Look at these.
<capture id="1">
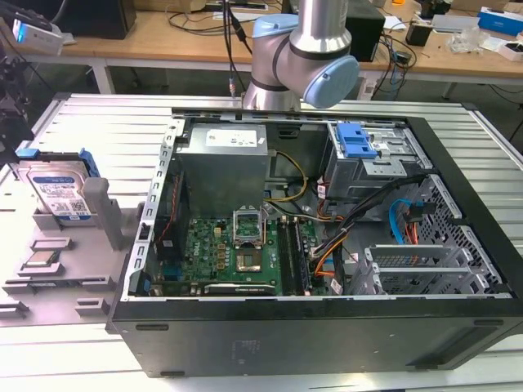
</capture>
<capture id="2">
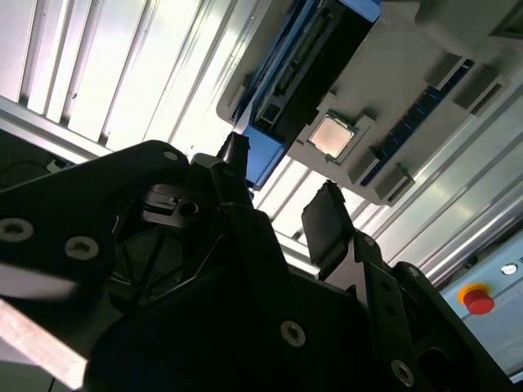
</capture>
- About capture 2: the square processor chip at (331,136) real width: 3 cm
